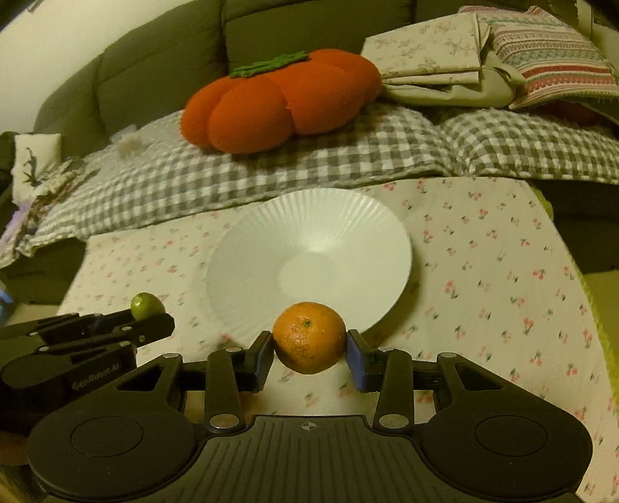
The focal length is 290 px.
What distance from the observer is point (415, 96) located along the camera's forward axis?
0.451 meters

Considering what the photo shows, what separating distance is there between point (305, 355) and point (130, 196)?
1.628ft

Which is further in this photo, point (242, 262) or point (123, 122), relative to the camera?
point (123, 122)

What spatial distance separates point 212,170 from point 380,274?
0.320 m

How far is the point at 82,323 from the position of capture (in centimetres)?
16.4

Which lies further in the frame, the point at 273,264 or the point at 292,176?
the point at 292,176

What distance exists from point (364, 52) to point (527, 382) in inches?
28.70

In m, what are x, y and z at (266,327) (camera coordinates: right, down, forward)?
(-0.040, 0.055, 0.256)

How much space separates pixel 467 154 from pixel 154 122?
903mm

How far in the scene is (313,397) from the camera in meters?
0.229

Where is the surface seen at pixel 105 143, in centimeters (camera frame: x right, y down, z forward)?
(-82.7, -50.1, 86.7)

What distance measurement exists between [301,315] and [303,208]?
0.232m

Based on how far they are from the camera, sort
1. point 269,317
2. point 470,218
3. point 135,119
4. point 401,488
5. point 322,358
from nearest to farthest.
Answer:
point 401,488 < point 322,358 < point 269,317 < point 470,218 < point 135,119

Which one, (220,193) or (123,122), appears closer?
(220,193)

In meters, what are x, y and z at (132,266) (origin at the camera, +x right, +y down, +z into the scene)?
(-0.287, -0.002, 0.403)

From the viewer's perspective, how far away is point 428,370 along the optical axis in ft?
0.280

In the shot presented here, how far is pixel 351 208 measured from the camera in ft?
1.066

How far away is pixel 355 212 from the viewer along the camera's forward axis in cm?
32.1

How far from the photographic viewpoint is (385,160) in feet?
1.237

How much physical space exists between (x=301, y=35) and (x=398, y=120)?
1.646 feet

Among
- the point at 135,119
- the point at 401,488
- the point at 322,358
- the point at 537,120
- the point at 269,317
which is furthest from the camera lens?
the point at 135,119

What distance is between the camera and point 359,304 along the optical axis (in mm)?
255

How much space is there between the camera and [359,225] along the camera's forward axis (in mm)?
315
